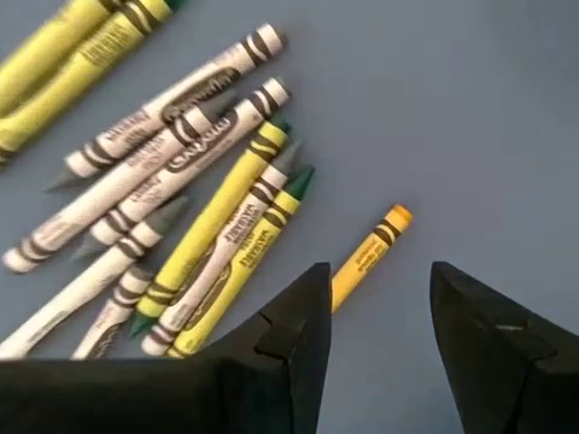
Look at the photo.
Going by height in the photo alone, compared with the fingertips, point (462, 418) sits lower.
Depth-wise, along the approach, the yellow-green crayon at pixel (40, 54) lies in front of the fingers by 3 cm.
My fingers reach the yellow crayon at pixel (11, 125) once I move 11 cm to the left, 4 cm up and 2 cm forward.
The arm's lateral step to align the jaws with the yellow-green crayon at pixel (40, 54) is 10 cm to the left.
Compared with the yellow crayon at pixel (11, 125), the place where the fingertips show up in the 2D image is lower.
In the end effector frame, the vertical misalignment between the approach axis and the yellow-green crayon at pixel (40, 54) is 6 cm up.
